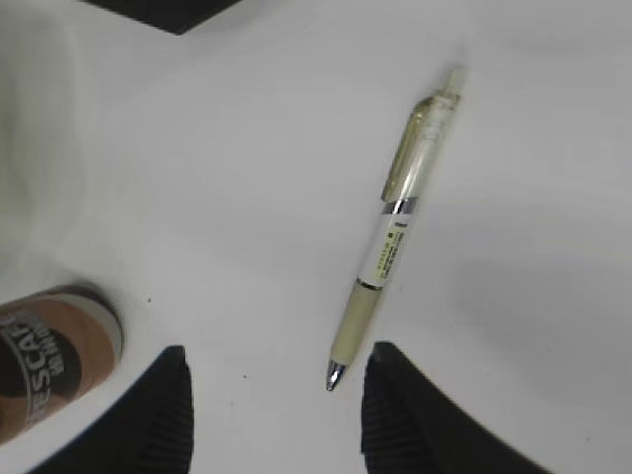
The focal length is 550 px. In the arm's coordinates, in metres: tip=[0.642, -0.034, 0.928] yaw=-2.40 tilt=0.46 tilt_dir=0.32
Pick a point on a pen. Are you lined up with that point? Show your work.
Pen: at (393, 225)
Where the gripper would land: (387, 240)
Gap right in the image ≈ 0.003 m
Gap up in the image ≈ 0.006 m
Image right, in the arm's axes = (cos(yaw), sin(yaw)) = (cos(-2.40), sin(-2.40)) = (-0.737, -0.675)
Image up, in the arm's axes = (-sin(yaw), cos(yaw)) = (0.675, -0.737)
Move = gap right × image right + gap up × image up = 0.003 × (-0.737, -0.675) + 0.006 × (0.675, -0.737) = (0.002, -0.006) m
Goal = tip + move = (0.642, -0.034) + (0.002, -0.006) = (0.644, -0.040) m
Distance to move = √(0.002² + (-0.006)²) = 0.006 m
Lined up (within 0.02 m)? 0.006 < 0.02, so yes
